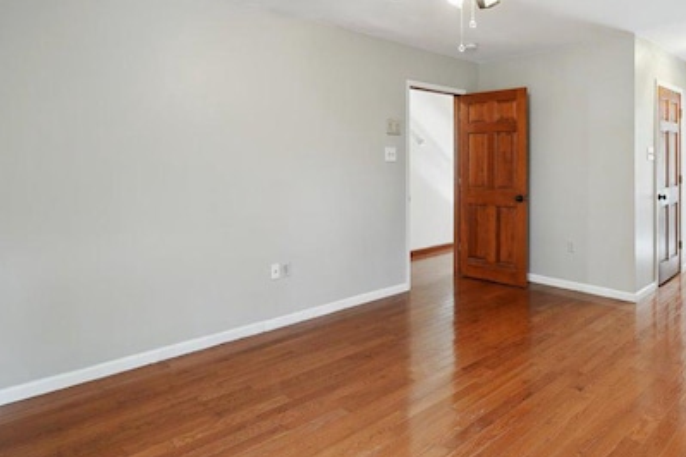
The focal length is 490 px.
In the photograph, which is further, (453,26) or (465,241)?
(465,241)

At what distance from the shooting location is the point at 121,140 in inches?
131

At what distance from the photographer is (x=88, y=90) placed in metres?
3.19

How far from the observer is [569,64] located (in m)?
4.55

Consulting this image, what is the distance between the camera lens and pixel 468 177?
5.49m

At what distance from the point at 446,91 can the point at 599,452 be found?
405 centimetres

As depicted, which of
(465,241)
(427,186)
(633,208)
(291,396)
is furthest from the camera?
(427,186)

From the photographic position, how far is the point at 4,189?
3007 millimetres

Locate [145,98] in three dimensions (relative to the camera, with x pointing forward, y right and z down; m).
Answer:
(3.39, -1.24, -0.85)

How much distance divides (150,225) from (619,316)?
3683mm

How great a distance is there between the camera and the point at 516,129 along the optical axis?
4.87 metres

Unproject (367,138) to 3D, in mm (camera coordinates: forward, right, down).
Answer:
(4537, 253, -849)

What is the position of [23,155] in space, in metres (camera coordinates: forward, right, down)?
(3.04, -1.73, -0.42)

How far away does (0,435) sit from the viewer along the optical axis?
9.12 ft

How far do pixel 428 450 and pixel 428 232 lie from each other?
5.14 meters

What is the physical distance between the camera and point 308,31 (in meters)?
4.08

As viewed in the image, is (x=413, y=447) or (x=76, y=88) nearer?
(x=413, y=447)

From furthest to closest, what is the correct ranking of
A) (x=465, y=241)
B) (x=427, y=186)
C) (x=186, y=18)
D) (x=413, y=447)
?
1. (x=427, y=186)
2. (x=465, y=241)
3. (x=186, y=18)
4. (x=413, y=447)

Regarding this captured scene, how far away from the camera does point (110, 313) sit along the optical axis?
3.39 m

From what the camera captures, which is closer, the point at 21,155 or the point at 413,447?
the point at 413,447

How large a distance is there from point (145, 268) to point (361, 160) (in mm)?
1998

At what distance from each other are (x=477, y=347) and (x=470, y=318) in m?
0.68

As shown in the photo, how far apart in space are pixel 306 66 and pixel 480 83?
239 centimetres
